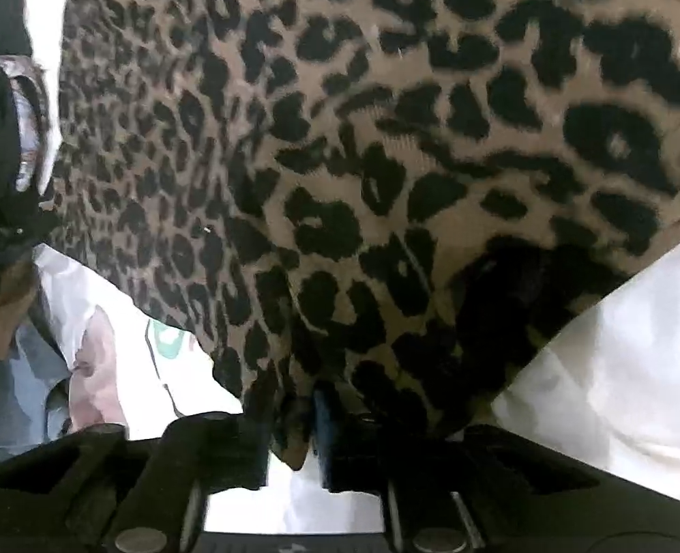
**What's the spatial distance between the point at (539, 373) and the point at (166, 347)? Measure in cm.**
22.6 centimetres.

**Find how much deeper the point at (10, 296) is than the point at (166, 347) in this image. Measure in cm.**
15.0 centimetres.

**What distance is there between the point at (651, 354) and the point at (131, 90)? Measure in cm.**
30.9 centimetres.

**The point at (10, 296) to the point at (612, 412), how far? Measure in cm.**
52.5 centimetres.

